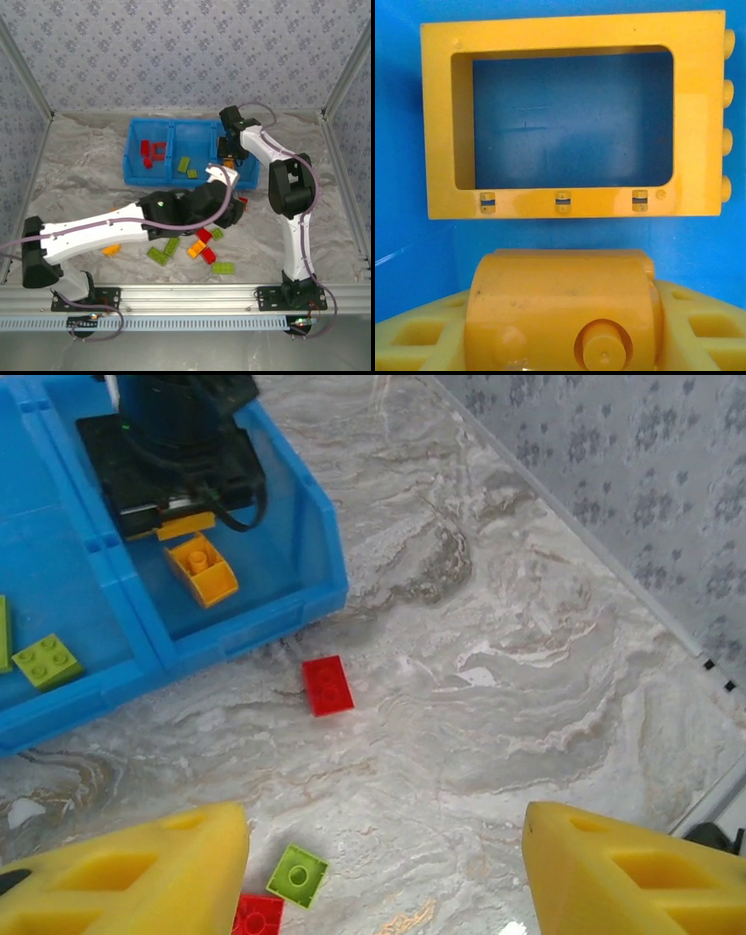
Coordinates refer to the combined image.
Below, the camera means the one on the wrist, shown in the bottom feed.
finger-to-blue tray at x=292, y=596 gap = 11 inches
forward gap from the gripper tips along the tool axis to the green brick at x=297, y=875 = 6 inches
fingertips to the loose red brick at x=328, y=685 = 11 inches
